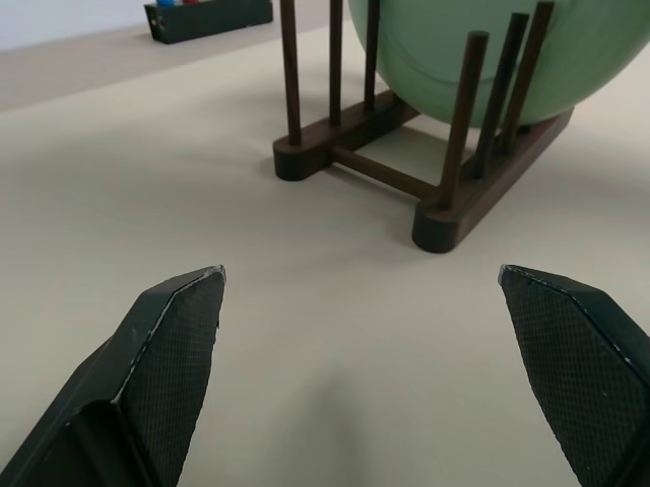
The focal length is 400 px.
The surface at (x=211, y=287) sits 0.09 m from the camera.
Comparing the surface at (x=465, y=213) and the surface at (x=371, y=201), the smaller distance from the camera belongs to the surface at (x=465, y=213).
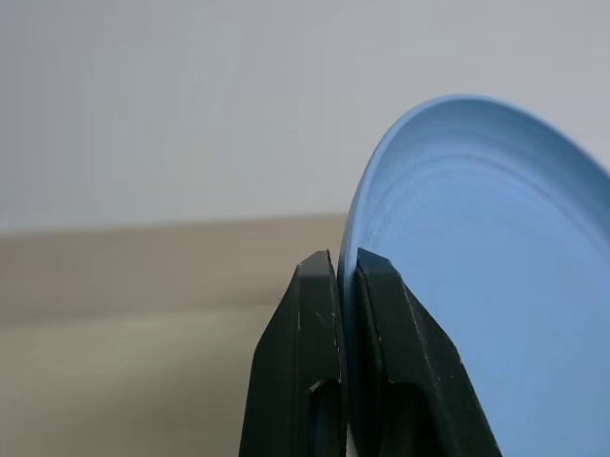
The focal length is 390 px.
The surface at (x=422, y=331) sits 0.07 m from the camera.
Comparing the surface at (x=512, y=348) and the surface at (x=584, y=287), the smaller distance from the camera belongs to the surface at (x=512, y=348).
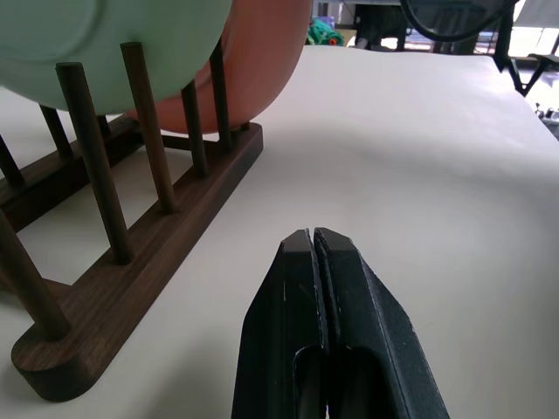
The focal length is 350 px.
The surface at (x=164, y=184) sits 0.17 m from the camera.
Comparing the surface at (x=27, y=395) and the surface at (x=508, y=195), the smaller distance from the camera belongs to the surface at (x=27, y=395).
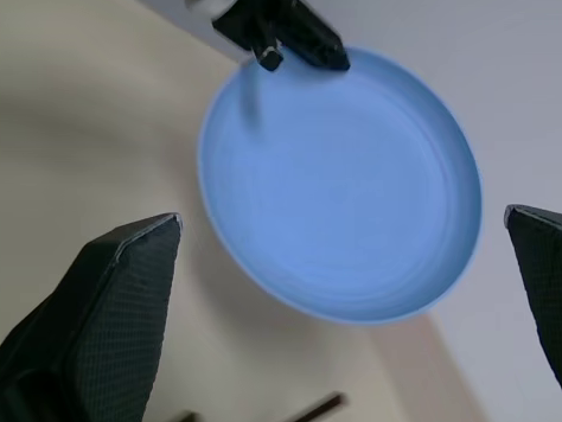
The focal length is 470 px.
The surface at (x=366, y=255) sits 0.33 m from the camera.
Comparing the surface at (x=440, y=110) and the surface at (x=109, y=293), the smaller distance from the camera belongs to the surface at (x=109, y=293).
